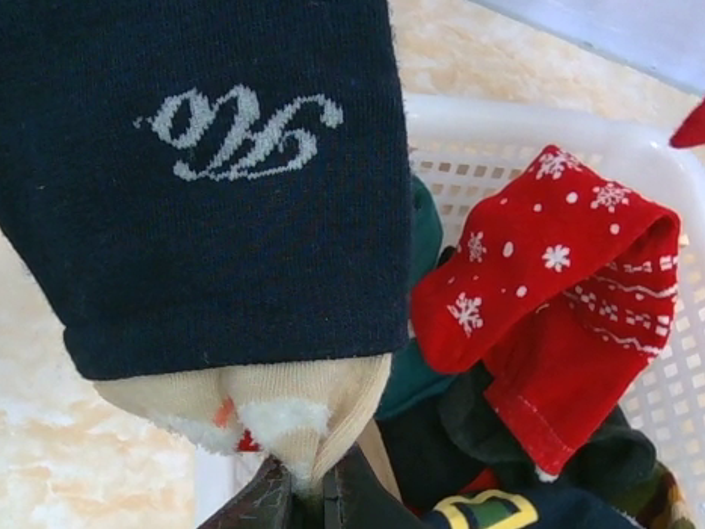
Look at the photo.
Q: Tell me if the red fabric at [568, 336] would slide into a 130 mm opening without touching the sides. Reply YES or NO.
A: YES.
Q: Quick check: how far is the navy sock at [172, 121] from the red snowflake sock at [559, 222]?
A: The distance is about 204 mm.
Q: Which is at less depth: the red snowflake sock at [559, 222] or the navy sock at [172, 121]?
A: That's the navy sock.
